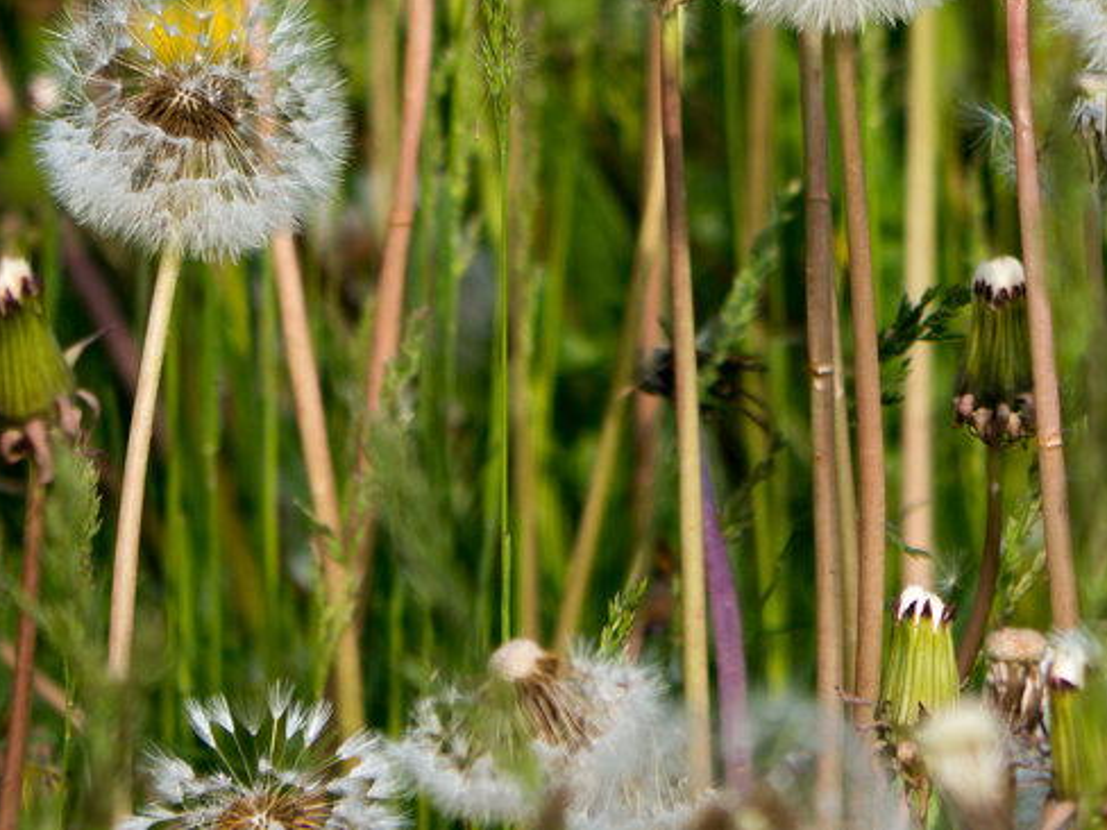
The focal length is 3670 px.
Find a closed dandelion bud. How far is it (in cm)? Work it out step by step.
Position in the image: (996, 357)
Edge pixels: (992, 443), (1001, 257)
Size in pixels = sqrt((1001 - 992)^2 + (443 - 257)^2) = 186 px
Physical size ≈ 2.5 cm
Distance = focal length * physical size / size in pixels = 3670 * 2.5 / 186 = 49.3 cm
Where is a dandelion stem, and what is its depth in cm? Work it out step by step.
Position in the image: (139, 468)
Edge pixels: (110, 676), (168, 246)
Size in pixels = sqrt((168 - 110)^2 + (676 - 246)^2) = 434 px
Physical size ≈ 5.6 cm
Distance = focal length * physical size / size in pixels = 3670 * 5.6 / 434 = 47.4 cm
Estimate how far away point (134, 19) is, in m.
0.485
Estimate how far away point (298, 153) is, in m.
0.486
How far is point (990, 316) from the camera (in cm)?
47.9
